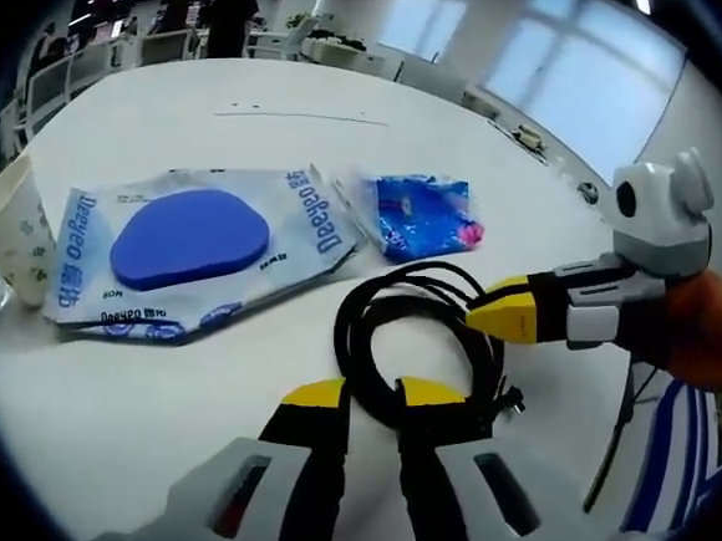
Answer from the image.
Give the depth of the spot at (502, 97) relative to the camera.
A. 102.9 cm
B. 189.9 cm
B
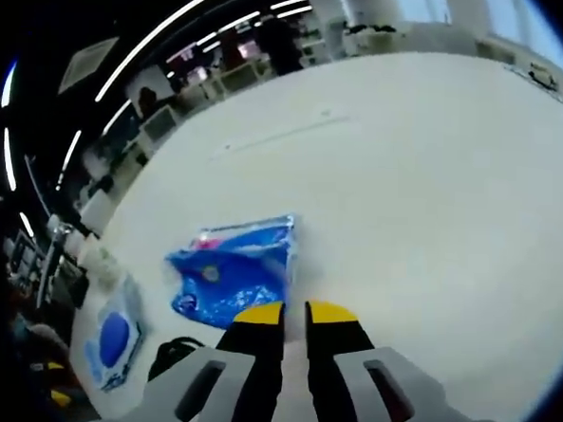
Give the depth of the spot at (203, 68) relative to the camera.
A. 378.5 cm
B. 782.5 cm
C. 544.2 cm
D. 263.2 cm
D
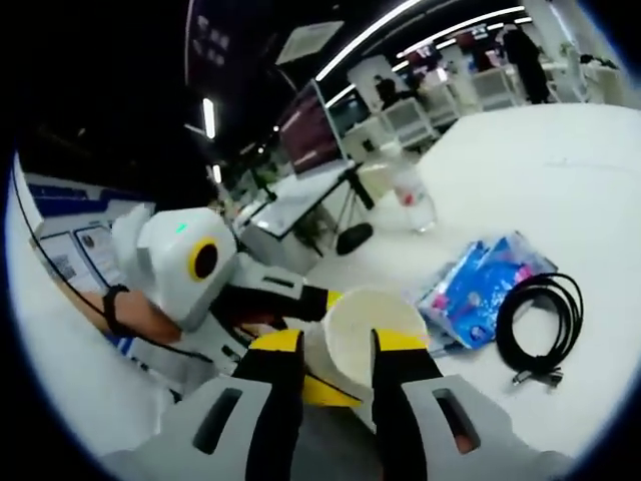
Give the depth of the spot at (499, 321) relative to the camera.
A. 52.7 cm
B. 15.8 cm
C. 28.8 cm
B
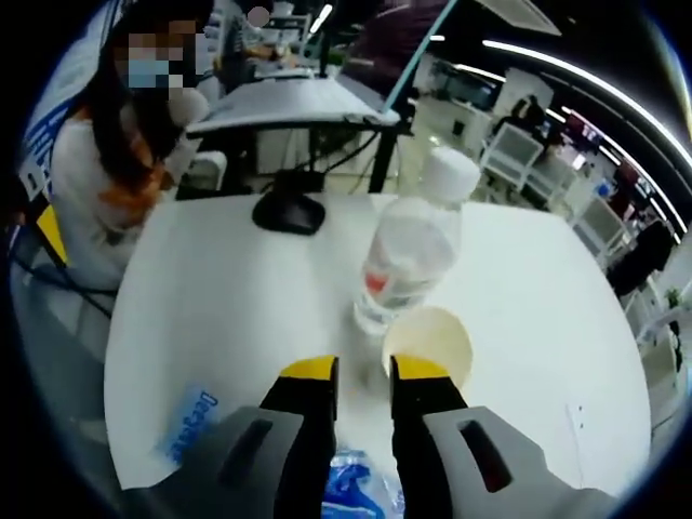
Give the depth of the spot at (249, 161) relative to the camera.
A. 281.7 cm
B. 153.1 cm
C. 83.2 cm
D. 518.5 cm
B
